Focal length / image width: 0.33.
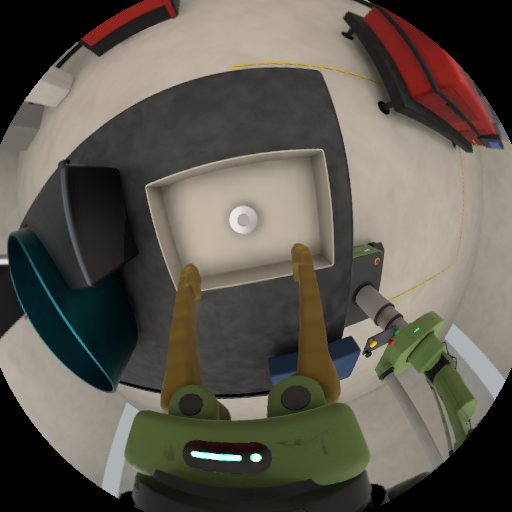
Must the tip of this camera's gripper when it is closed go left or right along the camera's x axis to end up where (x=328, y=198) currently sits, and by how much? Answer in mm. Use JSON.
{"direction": "right", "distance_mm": 116}

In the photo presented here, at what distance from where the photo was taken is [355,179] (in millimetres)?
959

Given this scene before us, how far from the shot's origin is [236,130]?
0.216 meters

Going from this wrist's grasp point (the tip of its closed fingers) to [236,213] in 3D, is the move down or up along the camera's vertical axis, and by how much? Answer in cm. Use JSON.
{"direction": "up", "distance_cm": 7.4}

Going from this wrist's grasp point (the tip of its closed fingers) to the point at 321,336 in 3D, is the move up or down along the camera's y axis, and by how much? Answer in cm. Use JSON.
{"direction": "down", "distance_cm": 2.5}

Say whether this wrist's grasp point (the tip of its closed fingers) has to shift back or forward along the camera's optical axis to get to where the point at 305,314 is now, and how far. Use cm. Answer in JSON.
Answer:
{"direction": "back", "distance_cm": 9.5}

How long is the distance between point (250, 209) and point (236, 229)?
3.8cm

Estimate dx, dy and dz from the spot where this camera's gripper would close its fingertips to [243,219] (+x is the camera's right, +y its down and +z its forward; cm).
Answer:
(-0.8, -6.6, 8.8)

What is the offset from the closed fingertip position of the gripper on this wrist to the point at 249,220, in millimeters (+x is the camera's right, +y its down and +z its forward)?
(1, -65, 89)

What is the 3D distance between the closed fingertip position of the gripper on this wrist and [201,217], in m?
0.137

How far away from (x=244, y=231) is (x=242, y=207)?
3.8 centimetres

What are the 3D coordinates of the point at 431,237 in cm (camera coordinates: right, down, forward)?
(200.5, -21.1, 116.0)

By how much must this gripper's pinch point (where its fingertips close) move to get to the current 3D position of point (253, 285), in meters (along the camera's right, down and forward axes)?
(0.007, 0.047, 0.138)

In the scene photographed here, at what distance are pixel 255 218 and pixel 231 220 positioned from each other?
37 mm

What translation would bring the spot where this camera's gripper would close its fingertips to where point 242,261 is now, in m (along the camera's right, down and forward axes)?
(-0.012, 0.001, 0.118)

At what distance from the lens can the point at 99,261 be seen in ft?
0.542

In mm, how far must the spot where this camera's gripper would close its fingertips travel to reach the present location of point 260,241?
114

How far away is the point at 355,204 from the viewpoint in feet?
3.352

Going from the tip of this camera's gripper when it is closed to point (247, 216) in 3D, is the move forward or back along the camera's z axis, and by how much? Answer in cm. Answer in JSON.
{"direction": "forward", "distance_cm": 8.6}

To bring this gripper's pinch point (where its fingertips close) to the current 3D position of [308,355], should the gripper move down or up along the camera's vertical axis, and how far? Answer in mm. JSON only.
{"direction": "down", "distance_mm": 30}
